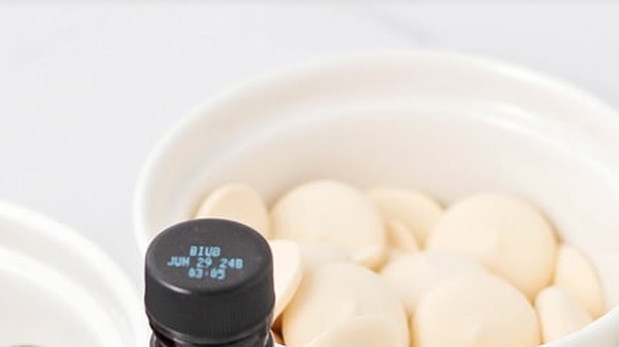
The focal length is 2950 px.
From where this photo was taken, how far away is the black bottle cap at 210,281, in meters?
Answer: 0.509m
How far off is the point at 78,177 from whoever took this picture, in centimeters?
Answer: 68.3cm
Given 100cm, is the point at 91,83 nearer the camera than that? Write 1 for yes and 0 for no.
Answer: 1
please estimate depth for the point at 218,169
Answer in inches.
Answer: 24.2in
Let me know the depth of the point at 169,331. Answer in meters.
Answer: 0.515m
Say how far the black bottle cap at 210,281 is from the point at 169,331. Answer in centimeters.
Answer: 1.3cm
